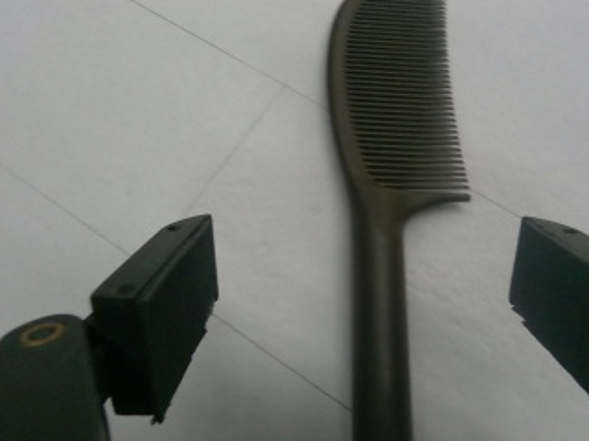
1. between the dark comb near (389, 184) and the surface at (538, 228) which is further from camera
the dark comb near (389, 184)
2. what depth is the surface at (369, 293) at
roughly 140 millimetres
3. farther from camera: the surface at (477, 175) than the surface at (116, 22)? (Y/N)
N
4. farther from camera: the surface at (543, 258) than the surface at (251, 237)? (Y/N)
N
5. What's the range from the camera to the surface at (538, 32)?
roughly 169 millimetres
